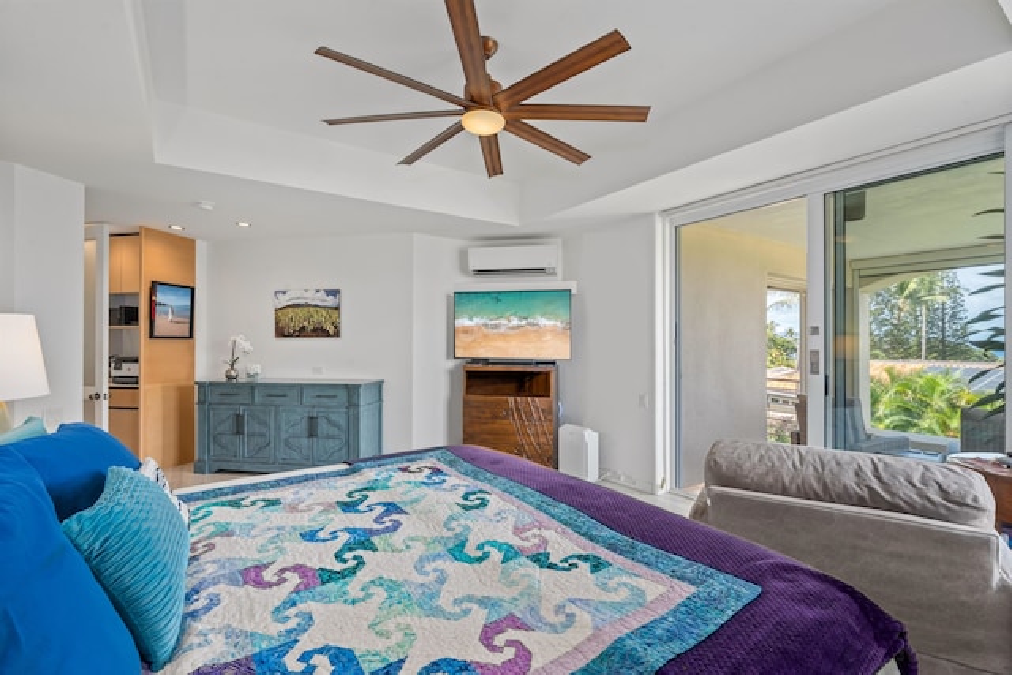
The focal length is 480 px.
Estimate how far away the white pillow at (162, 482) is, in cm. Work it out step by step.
Edge pixels: (141, 460), (190, 514)
Physical span ~ 21.7 cm
Span in pixels = sqrt((190 - 141)**2 + (514 - 460)**2) = 73 px
Distance = focal length * physical span / span in pixels = 480 * 21.7 / 73 = 142.7 cm
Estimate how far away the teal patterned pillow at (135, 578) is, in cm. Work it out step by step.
Edge pixels: (79, 510), (171, 659)
Physical span ~ 32.3 cm
Span in pixels = sqrt((171 - 79)**2 + (659 - 510)**2) = 175 px
Distance = focal length * physical span / span in pixels = 480 * 32.3 / 175 = 88.6 cm
